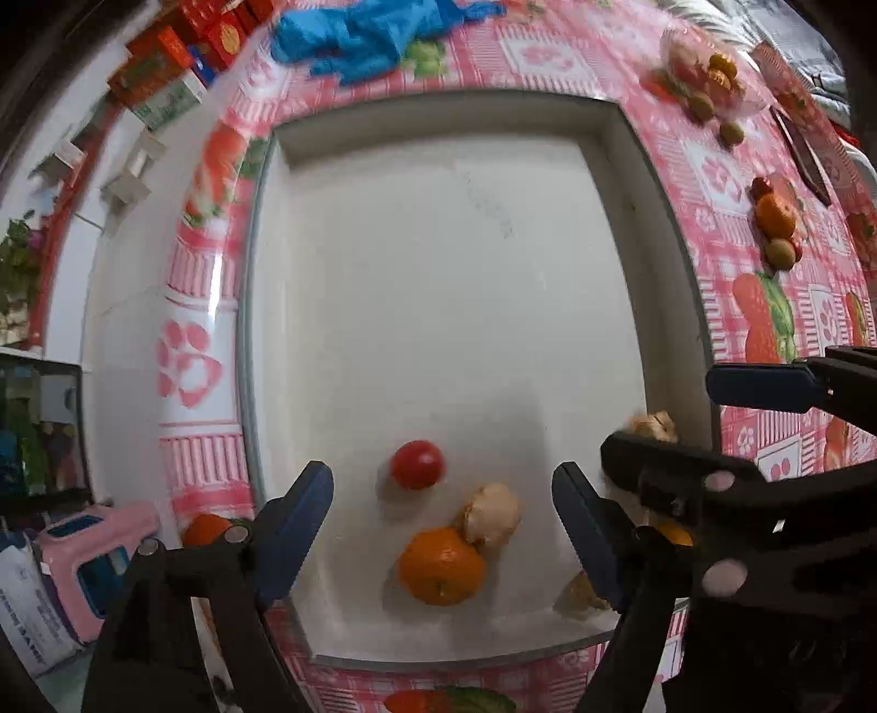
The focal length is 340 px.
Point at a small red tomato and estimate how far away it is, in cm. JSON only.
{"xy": [417, 464], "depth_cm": 13.9}
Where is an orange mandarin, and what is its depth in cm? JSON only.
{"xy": [441, 565], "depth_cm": 12.3}
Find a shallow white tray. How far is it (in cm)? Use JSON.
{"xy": [613, 118], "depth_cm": 14.6}
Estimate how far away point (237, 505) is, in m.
0.149
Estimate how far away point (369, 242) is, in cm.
16.5
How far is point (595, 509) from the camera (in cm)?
8.1
